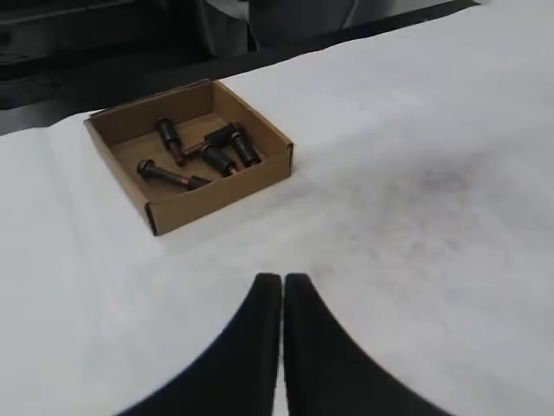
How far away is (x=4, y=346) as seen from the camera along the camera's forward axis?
0.988 feet

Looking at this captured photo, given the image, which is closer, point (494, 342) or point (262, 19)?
point (494, 342)

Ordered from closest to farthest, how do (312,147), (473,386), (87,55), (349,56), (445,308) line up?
1. (473,386)
2. (445,308)
3. (312,147)
4. (349,56)
5. (87,55)

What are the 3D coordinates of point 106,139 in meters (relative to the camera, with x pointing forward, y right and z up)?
(0.460, -0.184, 0.054)

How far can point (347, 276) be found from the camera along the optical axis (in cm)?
34.9

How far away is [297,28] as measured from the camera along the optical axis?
1.089 m

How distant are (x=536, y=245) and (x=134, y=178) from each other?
378 millimetres

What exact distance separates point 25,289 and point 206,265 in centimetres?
13.9

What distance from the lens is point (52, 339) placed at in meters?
0.305

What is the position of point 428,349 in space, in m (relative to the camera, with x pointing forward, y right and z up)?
(0.304, 0.106, -0.113)

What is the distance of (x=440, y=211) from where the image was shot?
1.330 feet

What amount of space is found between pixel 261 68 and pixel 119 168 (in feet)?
0.993

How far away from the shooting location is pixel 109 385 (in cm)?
28.3

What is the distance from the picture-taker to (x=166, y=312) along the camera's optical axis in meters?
0.322

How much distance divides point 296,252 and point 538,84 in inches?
17.68

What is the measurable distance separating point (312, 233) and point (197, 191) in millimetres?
108

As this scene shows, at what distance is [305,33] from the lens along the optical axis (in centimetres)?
106.4

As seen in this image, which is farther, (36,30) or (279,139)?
(36,30)

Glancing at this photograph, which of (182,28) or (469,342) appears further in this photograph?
(182,28)

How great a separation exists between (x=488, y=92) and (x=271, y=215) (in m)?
0.366

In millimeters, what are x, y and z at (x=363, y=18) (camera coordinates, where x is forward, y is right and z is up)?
(1030, 204, 408)

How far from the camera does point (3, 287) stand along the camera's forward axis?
337mm

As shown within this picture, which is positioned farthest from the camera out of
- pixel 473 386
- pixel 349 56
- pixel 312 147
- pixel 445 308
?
pixel 349 56
